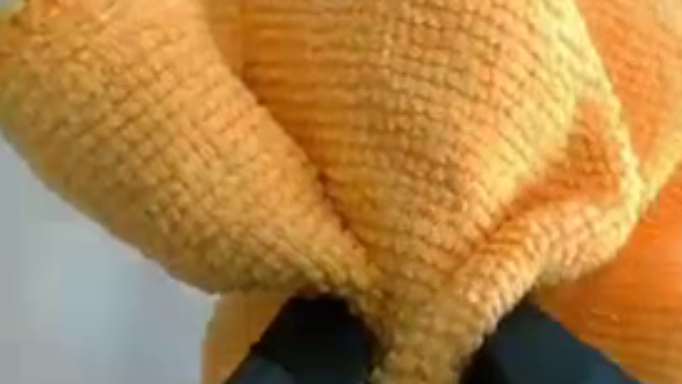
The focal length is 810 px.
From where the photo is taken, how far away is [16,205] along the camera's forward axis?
0.966ft

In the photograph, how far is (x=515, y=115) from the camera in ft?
0.280

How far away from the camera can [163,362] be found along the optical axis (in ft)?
0.983

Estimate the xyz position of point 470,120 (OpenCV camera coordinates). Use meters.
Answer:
(0.014, -0.007, 0.084)

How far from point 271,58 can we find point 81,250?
0.229 m

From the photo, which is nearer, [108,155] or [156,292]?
[108,155]

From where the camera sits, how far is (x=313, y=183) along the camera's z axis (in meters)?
0.086

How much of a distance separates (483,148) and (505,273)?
1.3 centimetres

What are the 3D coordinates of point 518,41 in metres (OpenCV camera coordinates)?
(0.019, -0.016, 0.086)

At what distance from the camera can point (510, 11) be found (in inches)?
3.39

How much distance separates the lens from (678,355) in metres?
0.092

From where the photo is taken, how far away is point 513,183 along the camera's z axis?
0.279ft

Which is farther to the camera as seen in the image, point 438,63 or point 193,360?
point 193,360

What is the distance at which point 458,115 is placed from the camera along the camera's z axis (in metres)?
0.084

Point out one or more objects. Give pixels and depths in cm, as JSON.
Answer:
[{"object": "orange microfiber cloth", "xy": [465, 78], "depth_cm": 8.4}]

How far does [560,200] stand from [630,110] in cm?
1.6

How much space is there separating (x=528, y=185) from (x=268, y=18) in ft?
0.115
